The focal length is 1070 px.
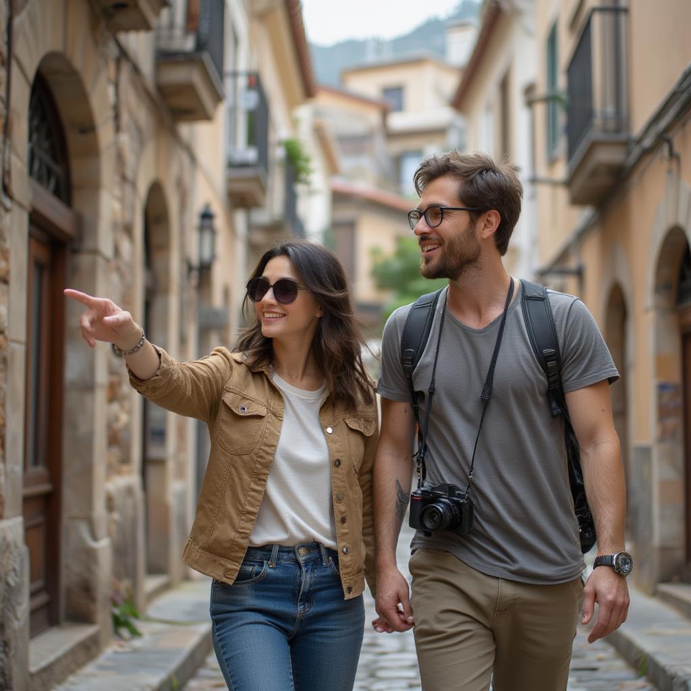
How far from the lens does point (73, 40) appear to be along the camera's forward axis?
6375 millimetres

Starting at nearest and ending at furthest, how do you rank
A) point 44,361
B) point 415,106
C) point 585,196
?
point 44,361, point 585,196, point 415,106

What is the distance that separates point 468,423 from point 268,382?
25.3 inches

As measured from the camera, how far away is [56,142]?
6.98m

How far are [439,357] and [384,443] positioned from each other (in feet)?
1.18

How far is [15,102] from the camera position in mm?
5184

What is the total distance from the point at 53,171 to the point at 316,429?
4.16 metres

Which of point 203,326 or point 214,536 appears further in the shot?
point 203,326

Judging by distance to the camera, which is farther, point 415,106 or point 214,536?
point 415,106

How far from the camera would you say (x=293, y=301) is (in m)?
3.41

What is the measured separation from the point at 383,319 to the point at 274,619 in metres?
31.3

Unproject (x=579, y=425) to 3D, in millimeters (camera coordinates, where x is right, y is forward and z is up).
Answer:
(728, 3316, -248)

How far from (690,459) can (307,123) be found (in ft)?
70.7

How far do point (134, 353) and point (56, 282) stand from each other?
417cm

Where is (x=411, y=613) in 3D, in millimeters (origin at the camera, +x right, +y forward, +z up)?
(210, 3385, -847)

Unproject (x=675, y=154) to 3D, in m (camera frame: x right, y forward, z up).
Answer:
(2.52, 8.18, 1.46)

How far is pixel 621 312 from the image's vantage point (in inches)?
473

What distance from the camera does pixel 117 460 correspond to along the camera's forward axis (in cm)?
780

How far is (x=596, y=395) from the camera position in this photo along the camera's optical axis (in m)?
3.31

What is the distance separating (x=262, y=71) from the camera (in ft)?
58.4

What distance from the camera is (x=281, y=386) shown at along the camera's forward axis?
3.42 metres

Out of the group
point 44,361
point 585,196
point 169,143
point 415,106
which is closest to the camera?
point 44,361

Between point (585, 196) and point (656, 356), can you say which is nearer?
point (656, 356)
